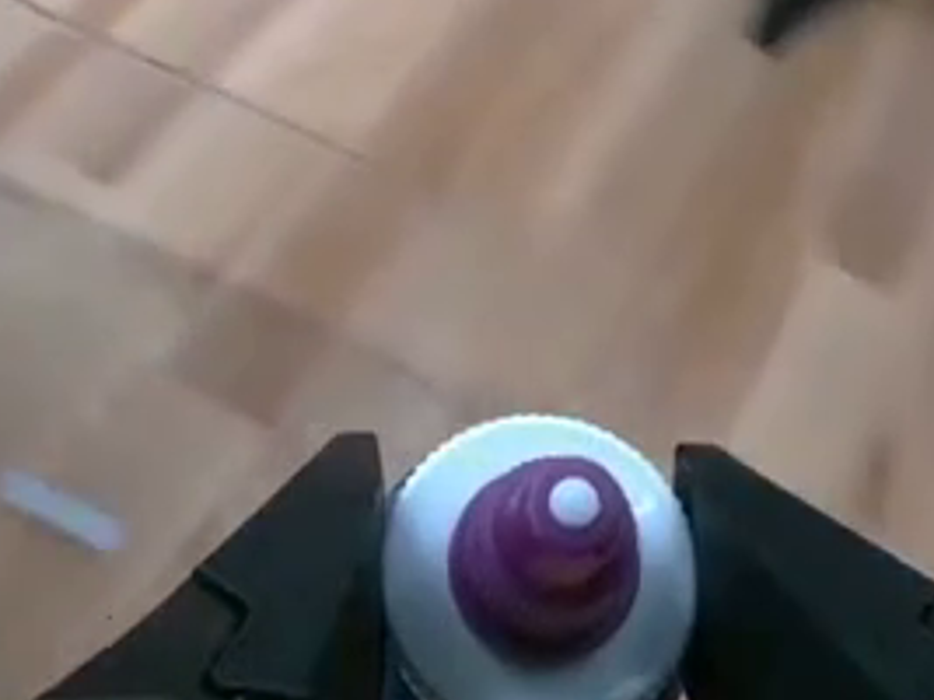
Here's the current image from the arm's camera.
Please work out how wide the purple pointed cap seen at x=543, y=547 is. Measure in inches.
0.6

